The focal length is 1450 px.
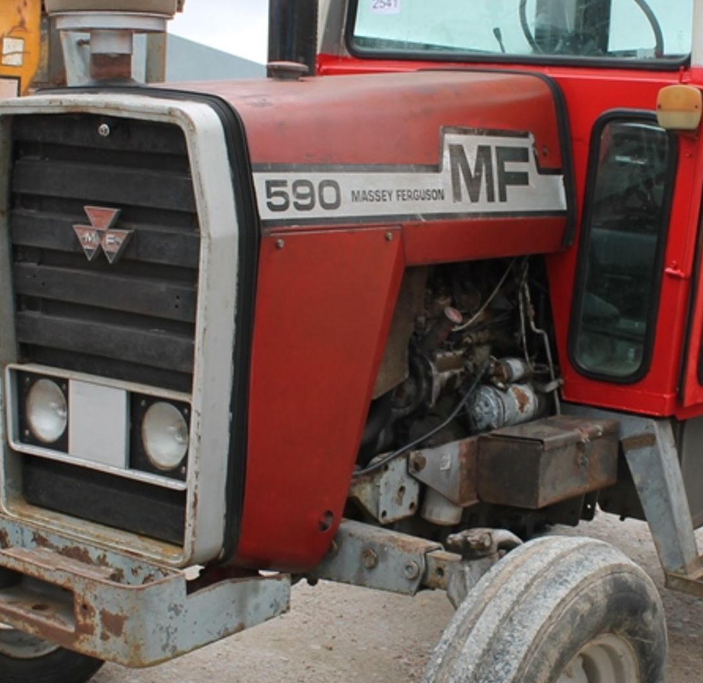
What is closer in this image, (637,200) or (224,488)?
(224,488)

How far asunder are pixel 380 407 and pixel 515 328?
20.0 inches

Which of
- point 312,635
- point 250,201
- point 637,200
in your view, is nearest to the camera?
point 250,201

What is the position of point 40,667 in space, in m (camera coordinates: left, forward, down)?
(0.79, 3.74, 0.83)

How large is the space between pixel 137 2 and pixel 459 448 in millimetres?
1236

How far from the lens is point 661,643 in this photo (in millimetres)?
3103

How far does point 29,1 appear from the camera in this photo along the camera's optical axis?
231 inches

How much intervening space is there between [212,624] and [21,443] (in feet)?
2.12

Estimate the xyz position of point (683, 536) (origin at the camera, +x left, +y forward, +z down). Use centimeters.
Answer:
(-85, 365, 50)

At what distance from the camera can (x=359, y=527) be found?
3.16 metres

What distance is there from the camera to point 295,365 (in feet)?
9.57

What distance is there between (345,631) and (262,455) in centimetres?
165

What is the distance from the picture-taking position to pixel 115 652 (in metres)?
2.78

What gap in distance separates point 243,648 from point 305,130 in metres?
1.91

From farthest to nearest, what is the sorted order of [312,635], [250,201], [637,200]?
[312,635]
[637,200]
[250,201]

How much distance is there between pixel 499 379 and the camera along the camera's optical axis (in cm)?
354

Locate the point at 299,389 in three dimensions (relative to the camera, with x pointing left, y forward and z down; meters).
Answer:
(0.10, 2.94, 0.10)

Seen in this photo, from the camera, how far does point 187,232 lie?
2824mm

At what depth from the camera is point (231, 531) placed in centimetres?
293

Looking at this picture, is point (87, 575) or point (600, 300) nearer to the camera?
point (87, 575)

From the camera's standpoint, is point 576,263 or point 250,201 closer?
point 250,201

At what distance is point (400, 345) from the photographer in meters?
3.27

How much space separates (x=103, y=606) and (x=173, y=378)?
0.46 meters
